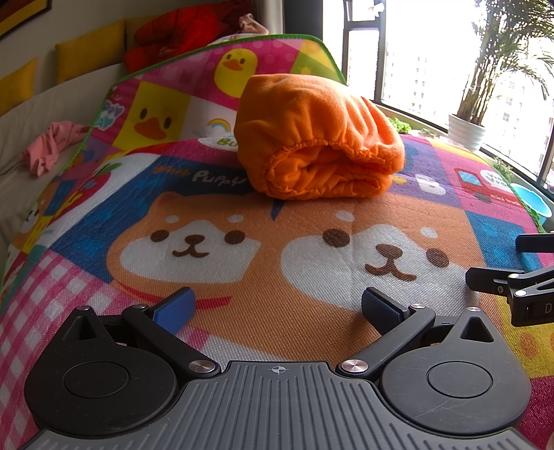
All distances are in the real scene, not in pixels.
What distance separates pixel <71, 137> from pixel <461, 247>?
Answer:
105.1cm
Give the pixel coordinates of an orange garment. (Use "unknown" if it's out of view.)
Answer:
<319, 138>
